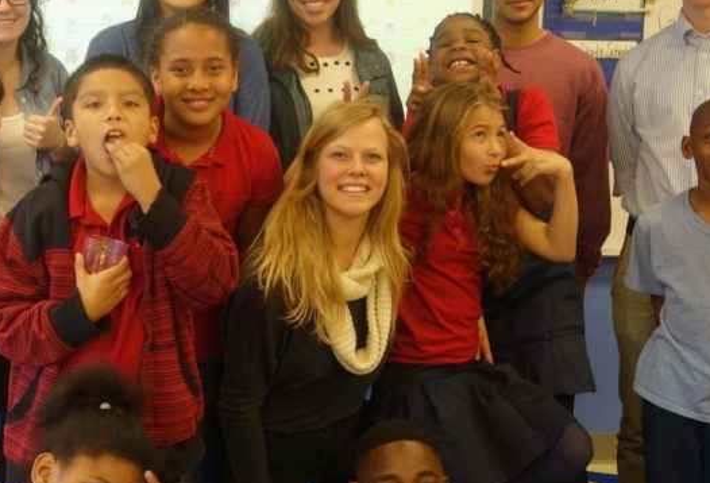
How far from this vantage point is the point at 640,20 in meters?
3.61

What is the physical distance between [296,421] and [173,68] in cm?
74

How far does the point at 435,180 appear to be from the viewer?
2.26 metres

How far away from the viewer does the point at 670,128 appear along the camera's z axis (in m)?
2.64

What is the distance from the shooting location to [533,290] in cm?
239

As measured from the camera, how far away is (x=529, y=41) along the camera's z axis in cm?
274

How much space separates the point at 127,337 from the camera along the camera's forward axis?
1.88 metres

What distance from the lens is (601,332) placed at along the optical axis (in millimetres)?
3757

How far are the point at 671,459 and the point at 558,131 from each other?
84 centimetres

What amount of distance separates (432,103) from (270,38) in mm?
565

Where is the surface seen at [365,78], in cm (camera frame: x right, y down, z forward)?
(2, -39, 260)

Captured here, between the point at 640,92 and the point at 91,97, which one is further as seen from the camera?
the point at 640,92

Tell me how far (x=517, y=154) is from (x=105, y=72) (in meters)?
0.88

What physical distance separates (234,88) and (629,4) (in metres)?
1.90

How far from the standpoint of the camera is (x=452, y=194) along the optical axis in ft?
7.52

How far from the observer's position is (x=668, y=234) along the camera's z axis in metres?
2.35

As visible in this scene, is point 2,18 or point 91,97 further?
point 2,18

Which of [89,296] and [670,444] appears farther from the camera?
[670,444]

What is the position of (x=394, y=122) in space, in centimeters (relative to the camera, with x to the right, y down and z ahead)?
(10, -29, 264)

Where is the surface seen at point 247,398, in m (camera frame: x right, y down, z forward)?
(-0.21, 0.31, 2.07)

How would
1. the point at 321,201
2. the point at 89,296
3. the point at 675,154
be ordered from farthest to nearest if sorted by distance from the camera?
the point at 675,154 → the point at 321,201 → the point at 89,296

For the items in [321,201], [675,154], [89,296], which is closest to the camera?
[89,296]

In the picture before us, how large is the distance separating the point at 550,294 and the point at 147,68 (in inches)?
39.6
